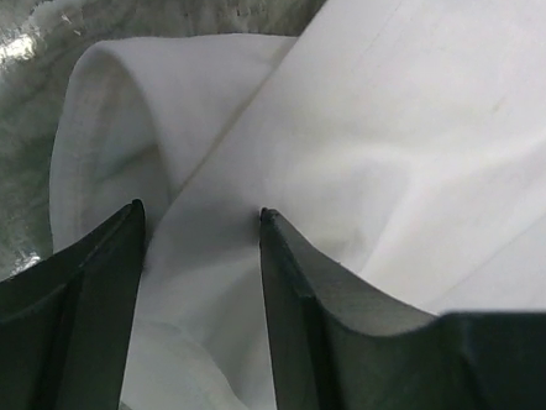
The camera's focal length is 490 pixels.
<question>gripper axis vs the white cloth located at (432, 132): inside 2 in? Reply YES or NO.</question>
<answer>NO</answer>
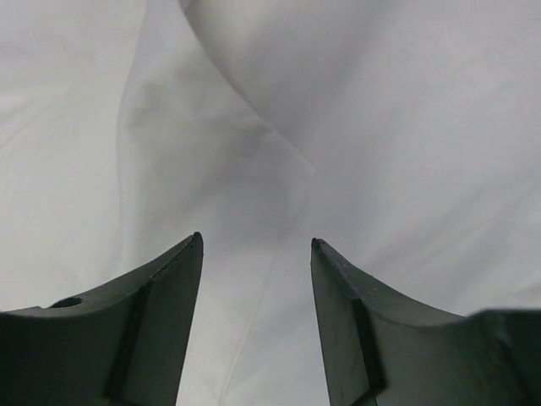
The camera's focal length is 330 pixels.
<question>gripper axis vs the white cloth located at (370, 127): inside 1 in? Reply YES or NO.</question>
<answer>NO</answer>
